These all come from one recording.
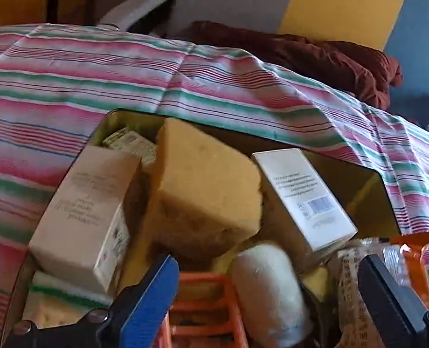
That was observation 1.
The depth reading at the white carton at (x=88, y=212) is 0.169 m.
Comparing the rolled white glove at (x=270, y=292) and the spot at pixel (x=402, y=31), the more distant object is the spot at pixel (x=402, y=31).
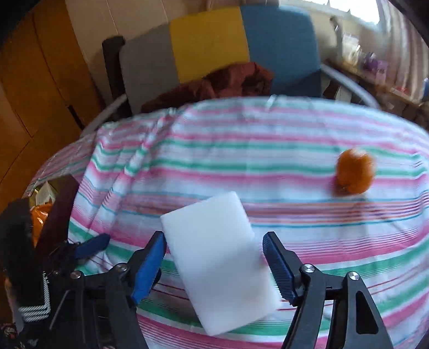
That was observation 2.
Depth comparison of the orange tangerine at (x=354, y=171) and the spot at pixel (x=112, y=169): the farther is the spot at pixel (x=112, y=169).
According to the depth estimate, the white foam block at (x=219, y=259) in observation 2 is 0.104 m from the camera.
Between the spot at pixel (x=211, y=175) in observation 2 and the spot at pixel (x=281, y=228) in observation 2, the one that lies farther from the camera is the spot at pixel (x=211, y=175) in observation 2.
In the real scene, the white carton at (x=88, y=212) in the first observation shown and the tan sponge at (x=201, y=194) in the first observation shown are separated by 0.073 m, point to point.
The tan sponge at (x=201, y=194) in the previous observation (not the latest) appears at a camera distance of 0.168 m.
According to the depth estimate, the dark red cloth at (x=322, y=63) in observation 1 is 0.618 m from the camera.
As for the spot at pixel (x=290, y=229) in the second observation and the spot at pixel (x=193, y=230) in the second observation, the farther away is the spot at pixel (x=290, y=229) in the second observation.
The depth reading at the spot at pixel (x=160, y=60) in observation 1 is 0.412 m.
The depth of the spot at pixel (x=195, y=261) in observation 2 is 0.103 m.
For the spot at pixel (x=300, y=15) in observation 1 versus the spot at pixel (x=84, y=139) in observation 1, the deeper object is the spot at pixel (x=300, y=15) in observation 1.
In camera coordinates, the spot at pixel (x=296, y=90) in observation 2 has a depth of 0.724 m.
